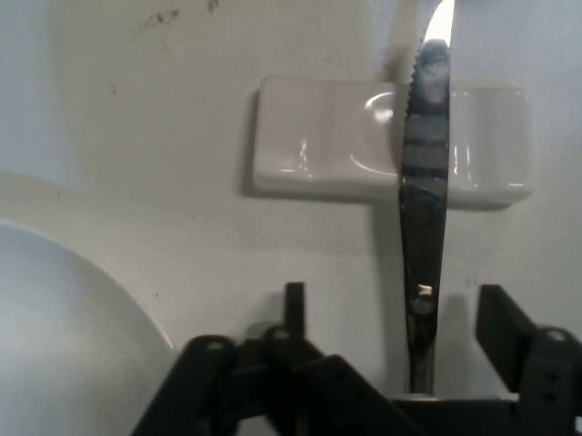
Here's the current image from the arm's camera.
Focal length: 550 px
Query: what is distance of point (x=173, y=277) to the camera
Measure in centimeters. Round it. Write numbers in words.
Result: twenty-one centimetres
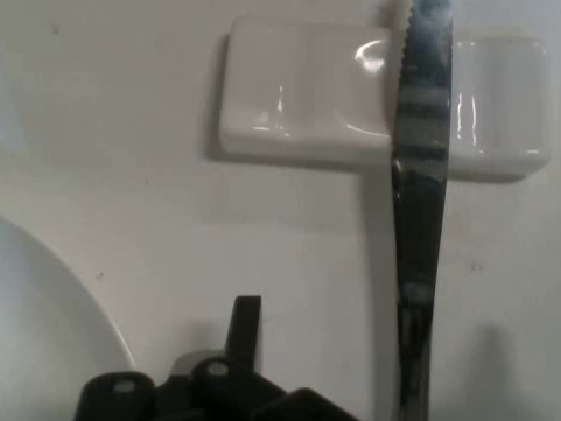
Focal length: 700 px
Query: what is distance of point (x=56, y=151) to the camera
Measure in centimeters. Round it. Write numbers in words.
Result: twenty-three centimetres
